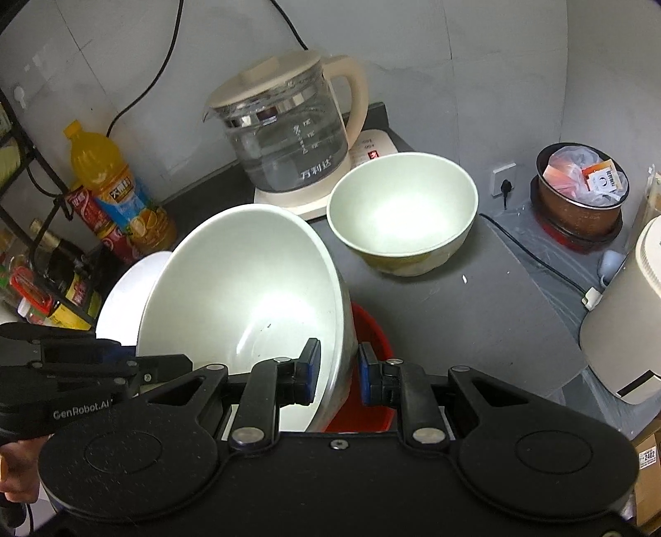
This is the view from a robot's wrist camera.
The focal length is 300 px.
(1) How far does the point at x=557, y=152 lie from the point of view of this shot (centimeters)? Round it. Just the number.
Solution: 55
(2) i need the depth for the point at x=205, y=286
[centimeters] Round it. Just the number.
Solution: 19
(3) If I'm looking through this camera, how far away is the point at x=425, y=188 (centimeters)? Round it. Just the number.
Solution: 35
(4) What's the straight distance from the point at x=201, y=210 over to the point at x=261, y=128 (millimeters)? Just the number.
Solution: 282
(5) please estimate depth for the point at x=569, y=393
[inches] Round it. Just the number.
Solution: 17
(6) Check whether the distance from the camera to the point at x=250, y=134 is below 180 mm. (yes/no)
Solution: no
